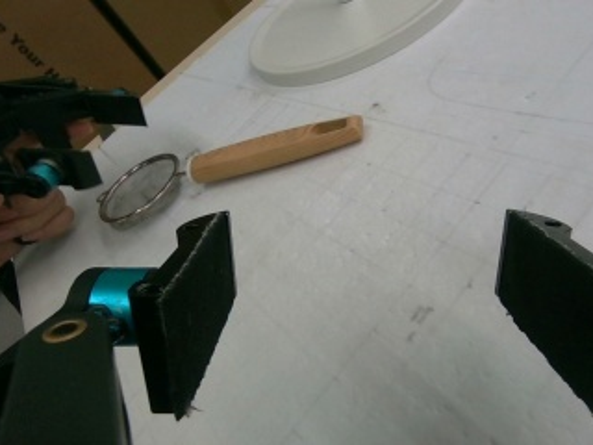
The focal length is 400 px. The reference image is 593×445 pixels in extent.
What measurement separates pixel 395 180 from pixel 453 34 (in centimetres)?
12.7

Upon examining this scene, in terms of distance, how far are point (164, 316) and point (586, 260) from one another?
0.236ft

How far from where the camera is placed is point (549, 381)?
0.117m

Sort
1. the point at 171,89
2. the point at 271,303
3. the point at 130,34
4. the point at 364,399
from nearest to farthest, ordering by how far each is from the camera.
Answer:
the point at 364,399, the point at 271,303, the point at 171,89, the point at 130,34

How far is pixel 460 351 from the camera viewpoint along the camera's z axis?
0.443ft

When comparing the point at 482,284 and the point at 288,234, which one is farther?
the point at 288,234

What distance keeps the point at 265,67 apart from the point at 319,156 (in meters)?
0.136

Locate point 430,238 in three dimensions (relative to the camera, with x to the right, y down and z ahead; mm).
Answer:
(58, 7, 169)

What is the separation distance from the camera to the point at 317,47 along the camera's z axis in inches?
12.52

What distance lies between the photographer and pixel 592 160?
0.153 meters

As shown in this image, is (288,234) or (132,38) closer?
(288,234)

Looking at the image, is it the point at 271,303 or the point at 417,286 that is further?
the point at 271,303

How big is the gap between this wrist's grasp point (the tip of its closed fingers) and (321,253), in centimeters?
8.4

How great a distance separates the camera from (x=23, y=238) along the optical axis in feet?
1.045

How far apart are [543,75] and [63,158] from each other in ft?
0.850

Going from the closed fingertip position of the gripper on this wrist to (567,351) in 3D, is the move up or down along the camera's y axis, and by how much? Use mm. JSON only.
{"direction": "down", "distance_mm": 17}

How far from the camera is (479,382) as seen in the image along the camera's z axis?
0.126 m

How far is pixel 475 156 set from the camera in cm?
18.5

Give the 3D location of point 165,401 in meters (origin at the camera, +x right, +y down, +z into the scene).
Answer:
(-0.023, 0.032, 0.073)

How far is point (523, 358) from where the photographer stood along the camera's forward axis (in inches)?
4.88

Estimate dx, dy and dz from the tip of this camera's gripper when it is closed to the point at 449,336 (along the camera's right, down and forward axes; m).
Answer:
(0.038, 0.034, 0.029)

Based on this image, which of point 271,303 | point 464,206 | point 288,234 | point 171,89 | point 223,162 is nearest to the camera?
point 464,206

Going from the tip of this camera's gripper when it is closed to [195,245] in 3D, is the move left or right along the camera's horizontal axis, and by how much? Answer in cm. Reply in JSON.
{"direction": "left", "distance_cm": 3.7}

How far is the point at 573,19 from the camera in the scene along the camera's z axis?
20.9 cm

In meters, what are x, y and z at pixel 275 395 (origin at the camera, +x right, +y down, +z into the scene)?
(-0.008, 0.069, 0.161)

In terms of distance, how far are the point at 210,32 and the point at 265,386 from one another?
1.830 metres

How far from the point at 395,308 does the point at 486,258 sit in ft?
0.132
